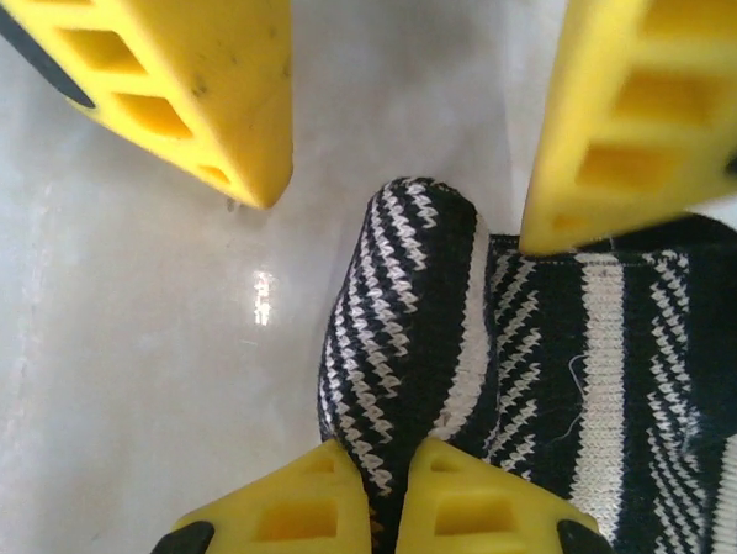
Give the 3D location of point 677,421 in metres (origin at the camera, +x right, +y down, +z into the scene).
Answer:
(0.073, 0.034, 0.113)

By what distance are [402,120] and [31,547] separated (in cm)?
12.3

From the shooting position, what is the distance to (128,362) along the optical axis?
0.328 feet

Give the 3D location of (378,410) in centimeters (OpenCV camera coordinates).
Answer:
(0.2, 2.3, 8.5)

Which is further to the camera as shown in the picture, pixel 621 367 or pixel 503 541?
pixel 621 367

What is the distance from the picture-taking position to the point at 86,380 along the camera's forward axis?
0.098 meters

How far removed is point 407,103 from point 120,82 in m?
0.077

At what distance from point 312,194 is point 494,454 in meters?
0.073

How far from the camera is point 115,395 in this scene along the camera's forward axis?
9.8 centimetres

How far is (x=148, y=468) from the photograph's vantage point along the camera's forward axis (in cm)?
9.7

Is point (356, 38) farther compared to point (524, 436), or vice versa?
point (356, 38)

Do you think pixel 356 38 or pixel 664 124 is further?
pixel 356 38

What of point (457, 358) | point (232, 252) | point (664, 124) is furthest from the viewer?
point (232, 252)

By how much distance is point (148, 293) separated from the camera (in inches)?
4.08

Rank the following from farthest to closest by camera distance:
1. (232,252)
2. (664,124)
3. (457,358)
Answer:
1. (232,252)
2. (457,358)
3. (664,124)

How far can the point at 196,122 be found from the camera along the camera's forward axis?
0.242 ft

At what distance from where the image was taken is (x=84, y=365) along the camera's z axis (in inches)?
3.86

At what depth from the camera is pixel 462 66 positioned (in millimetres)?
135

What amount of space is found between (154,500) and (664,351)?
0.391 ft

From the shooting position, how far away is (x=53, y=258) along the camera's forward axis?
10.0 cm

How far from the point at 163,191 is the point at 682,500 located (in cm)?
14.0

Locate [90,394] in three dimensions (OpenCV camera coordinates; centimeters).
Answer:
(-5.7, 2.4, 9.7)

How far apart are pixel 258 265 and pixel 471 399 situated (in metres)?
0.055
